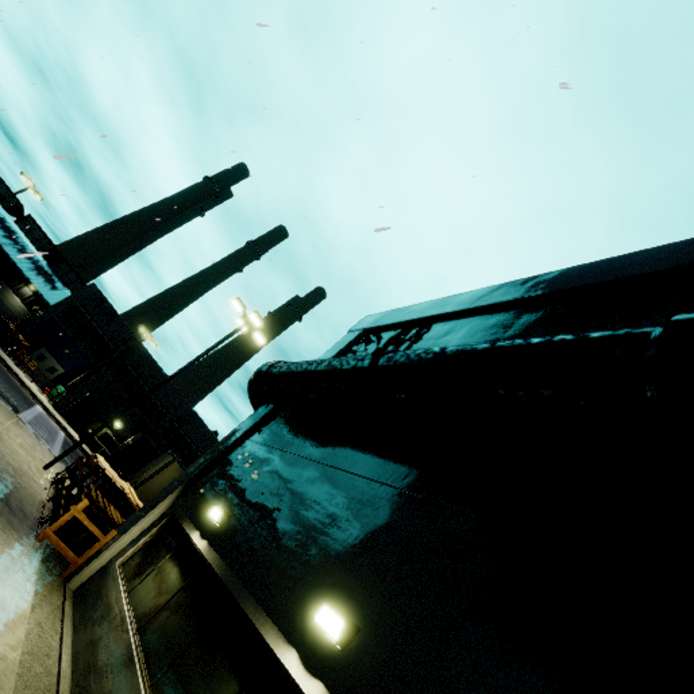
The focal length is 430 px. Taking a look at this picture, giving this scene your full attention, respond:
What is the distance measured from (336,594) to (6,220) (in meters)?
58.4

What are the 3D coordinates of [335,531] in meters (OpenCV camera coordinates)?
(-0.16, 2.64, 6.07)

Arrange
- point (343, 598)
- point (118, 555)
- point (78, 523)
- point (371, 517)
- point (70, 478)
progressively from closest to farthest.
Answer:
point (343, 598) → point (371, 517) → point (118, 555) → point (78, 523) → point (70, 478)

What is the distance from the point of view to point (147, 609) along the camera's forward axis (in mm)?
7181

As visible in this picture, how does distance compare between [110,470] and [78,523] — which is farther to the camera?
[110,470]

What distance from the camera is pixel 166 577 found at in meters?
7.78

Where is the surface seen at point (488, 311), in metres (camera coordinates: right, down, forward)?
(3.17, -0.77, 9.86)

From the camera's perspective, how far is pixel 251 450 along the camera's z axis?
10673 mm

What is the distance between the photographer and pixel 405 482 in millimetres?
6175

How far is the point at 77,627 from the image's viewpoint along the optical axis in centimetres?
770

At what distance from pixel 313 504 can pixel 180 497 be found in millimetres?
5187

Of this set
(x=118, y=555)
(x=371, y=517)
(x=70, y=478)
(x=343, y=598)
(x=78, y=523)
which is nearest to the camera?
(x=343, y=598)

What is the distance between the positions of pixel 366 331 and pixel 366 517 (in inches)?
330

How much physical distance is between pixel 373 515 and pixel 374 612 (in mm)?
1494

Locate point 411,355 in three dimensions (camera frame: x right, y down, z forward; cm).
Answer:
(98, 16, 666)

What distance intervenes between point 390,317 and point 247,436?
5438 millimetres

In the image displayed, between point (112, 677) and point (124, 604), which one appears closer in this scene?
point (112, 677)

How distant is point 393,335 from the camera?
12.2 metres

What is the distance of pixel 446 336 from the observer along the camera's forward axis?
1013 centimetres

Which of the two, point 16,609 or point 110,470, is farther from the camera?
point 110,470

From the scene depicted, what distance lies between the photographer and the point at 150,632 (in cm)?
657

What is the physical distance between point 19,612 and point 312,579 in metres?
4.82

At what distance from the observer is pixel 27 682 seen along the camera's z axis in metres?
5.57
